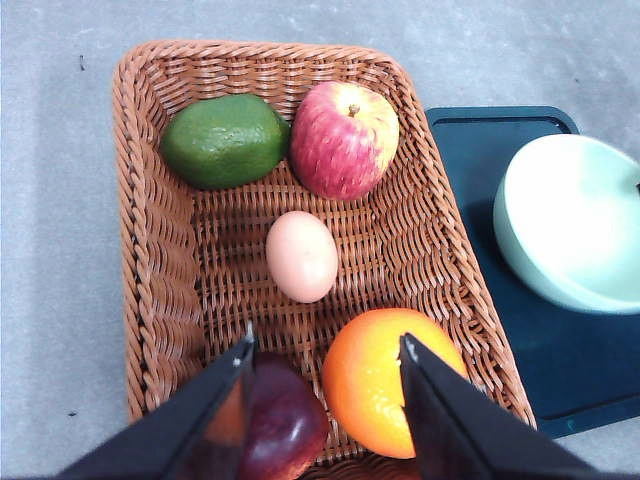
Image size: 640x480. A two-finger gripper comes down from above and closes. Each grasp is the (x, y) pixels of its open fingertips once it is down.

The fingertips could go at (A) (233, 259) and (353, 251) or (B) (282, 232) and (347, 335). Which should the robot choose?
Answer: A

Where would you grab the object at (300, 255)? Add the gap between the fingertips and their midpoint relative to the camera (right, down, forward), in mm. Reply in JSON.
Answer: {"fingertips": [[249, 275], [342, 257]], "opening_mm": 63, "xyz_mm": [-23, 17, 294]}

